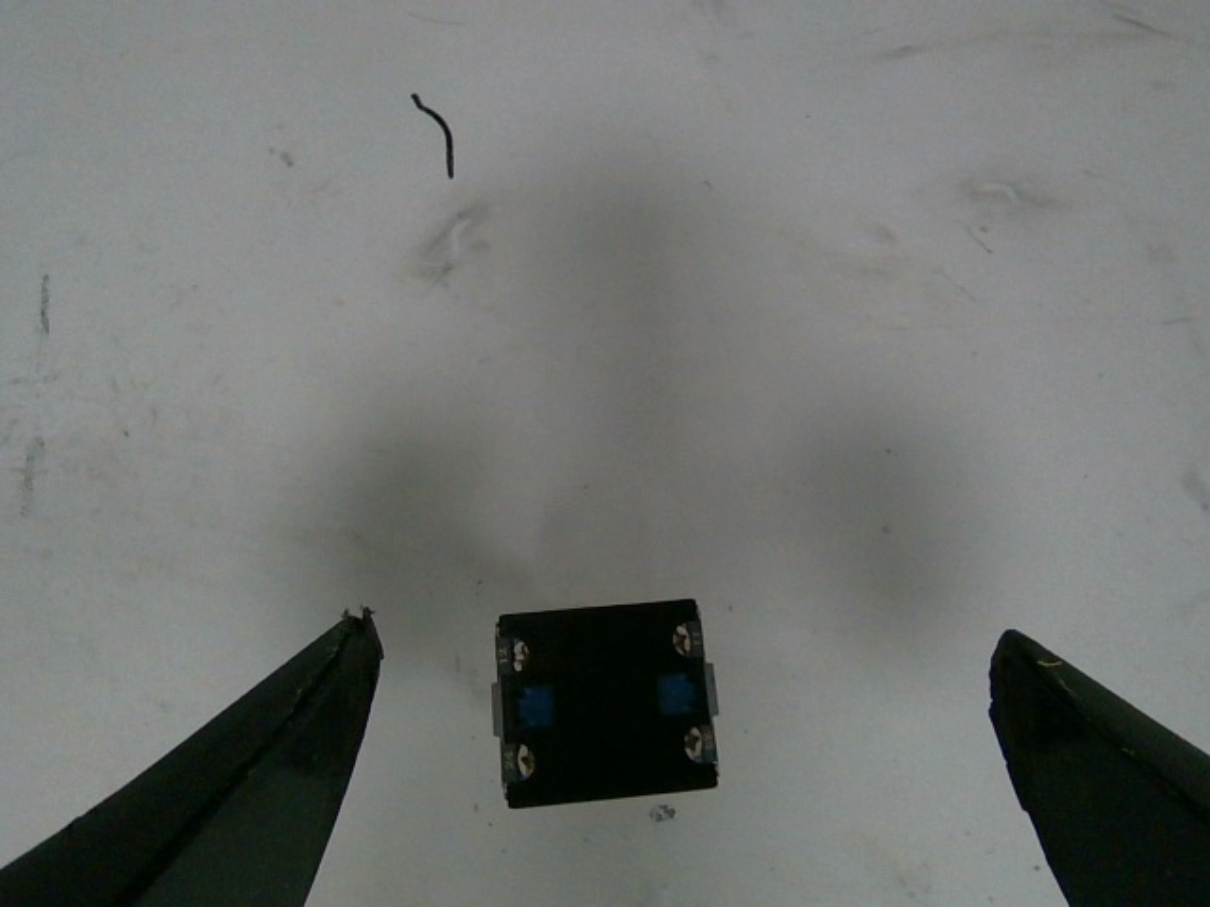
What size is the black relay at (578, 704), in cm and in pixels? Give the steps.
True size ≈ 3.4 cm
Opposite edges: (494, 713), (714, 692)
Size in pixels = √((714 - 494)² + (713 - 692)²) = 221 px
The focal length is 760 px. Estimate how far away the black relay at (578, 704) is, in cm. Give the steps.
Distance from the camera = focal length × true size / size in pixels = 760 × 3.4 / 221 = 11.7 cm
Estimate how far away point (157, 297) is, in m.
0.21
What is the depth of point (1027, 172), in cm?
23.6
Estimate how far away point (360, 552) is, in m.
0.20
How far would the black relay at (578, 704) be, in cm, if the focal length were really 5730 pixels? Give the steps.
Distance from the camera = focal length × true size / size in pixels = 5730 × 3.4 / 221 = 88.2 cm
